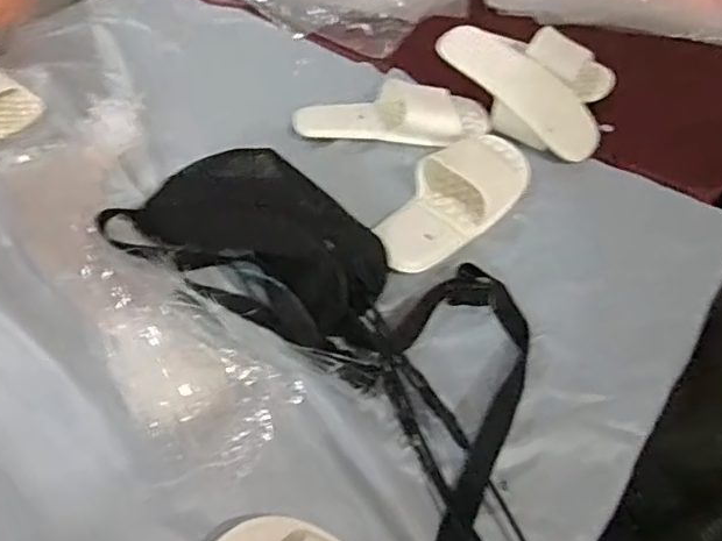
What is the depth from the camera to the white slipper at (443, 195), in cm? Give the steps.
Opposite edges: (383, 245), (519, 148)
True size across the line of sight ≈ 18.4 cm
Apparent size = √((519 − 383)² + (245 − 148)²) = 167 px
Focal length ≈ 650 px
Depth = focal length × true size ÷ apparent size = 650 × 18.4 ÷ 167 = 71.6 cm
